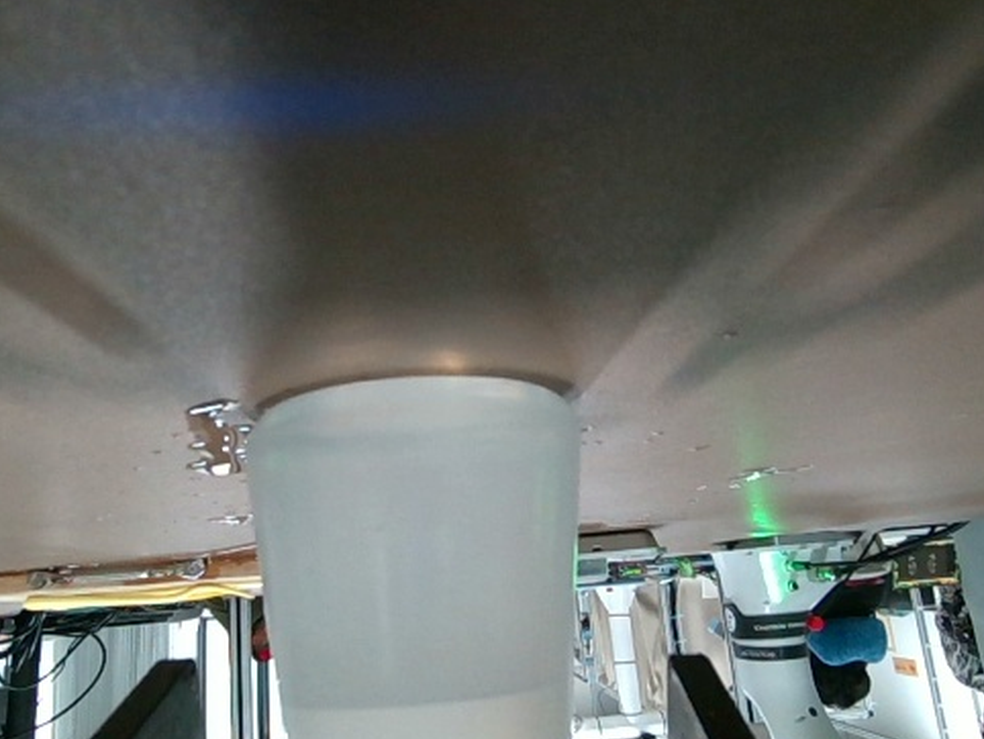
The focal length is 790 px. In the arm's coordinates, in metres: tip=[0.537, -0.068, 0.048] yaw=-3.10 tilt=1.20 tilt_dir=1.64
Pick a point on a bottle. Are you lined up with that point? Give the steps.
Bottle: at (419, 601)
Spot straight below the gripper: (423, 414)
Offset right in the image ≈ -0.001 m
Offset up in the image ≈ 0.033 m, after correcting for the viewing angle (in raw pixels, the point is below the landing spot)
Image right, in the arm's axes = (cos(yaw), sin(yaw)) = (cos(-3.10), sin(-3.10)) = (-0.999, -0.042)
Image up, in the arm's axes = (-sin(yaw), cos(yaw)) = (0.042, -0.999)
Move = offset right × image right + offset up × image up = -0.001 × (-0.999, -0.042) + 0.033 × (0.042, -0.999) = (0.002, -0.033) m
New position = tip + move = (0.537, -0.068) + (0.002, -0.033) = (0.539, -0.101) m
Distance to move = √(0.002² + (-0.033)²) = 0.033 m
Lined up (within 0.02 m)? 0.033 ≥ 0.02, so no
